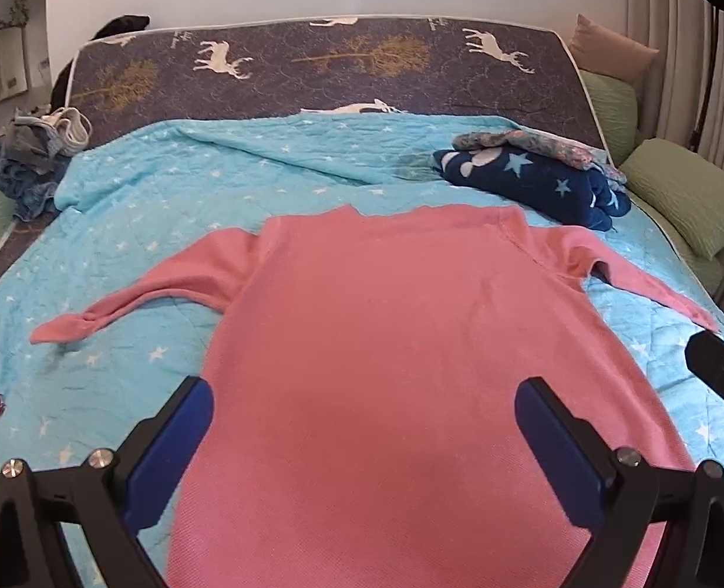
Prompt: Which is the far one, the pink long-sleeved sweater at column 408, row 350 or point column 222, row 458?
Response: That's the pink long-sleeved sweater at column 408, row 350.

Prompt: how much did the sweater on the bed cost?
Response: can't tell from the photo

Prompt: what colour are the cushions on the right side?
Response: they're mostly light green, with a pinkish-beige one at the top.

Prompt: Check: the turquoise star blanket at column 155, row 215 nearer than 300 mm to camera? Return a boolean.
Response: False

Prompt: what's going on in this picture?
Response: a long-sleeved top is spread out on a bed with a star-patterned cover, with gripper jaws in the foreground and some folded fabric and cushions further back.

Prompt: So how far is the pink long-sleeved sweater at column 408, row 350 from the folded navy star garment at column 531, row 179, in mm?
Response: Close to 398 mm.

Prompt: please estimate depth for the folded navy star garment at column 531, row 179
(Unit: mm)
Response: 513 mm or so.

